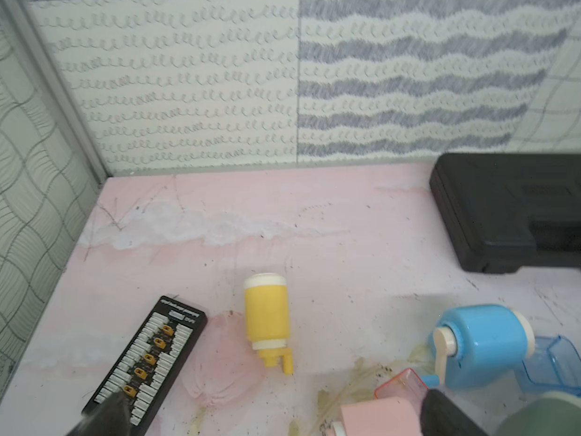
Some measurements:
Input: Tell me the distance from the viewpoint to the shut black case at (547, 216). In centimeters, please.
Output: 40.9 centimeters
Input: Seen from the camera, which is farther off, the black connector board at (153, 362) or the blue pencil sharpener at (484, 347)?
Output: The black connector board
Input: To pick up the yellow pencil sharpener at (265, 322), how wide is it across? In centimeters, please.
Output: 4.5 centimeters
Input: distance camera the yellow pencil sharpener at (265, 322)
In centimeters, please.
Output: 31.6 centimeters
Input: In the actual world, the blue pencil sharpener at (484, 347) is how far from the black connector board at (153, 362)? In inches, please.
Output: 13.4 inches
